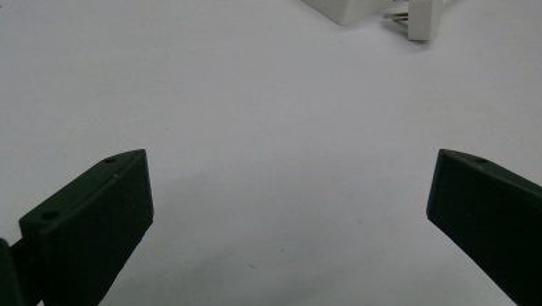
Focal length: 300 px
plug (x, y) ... <419, 14>
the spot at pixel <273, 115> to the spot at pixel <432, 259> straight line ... 10.6 centimetres
